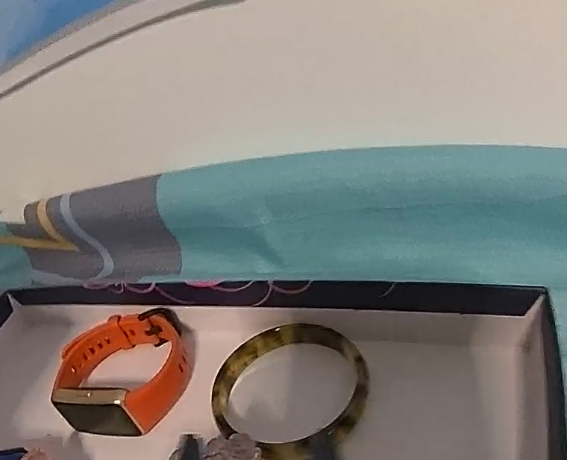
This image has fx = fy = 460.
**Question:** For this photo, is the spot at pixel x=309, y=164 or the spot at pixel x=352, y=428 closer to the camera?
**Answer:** the spot at pixel x=352, y=428

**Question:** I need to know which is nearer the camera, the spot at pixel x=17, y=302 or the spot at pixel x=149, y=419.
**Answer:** the spot at pixel x=149, y=419

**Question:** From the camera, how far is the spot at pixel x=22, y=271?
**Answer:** 36.6 cm

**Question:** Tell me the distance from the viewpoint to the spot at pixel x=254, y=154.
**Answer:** 26.2 cm

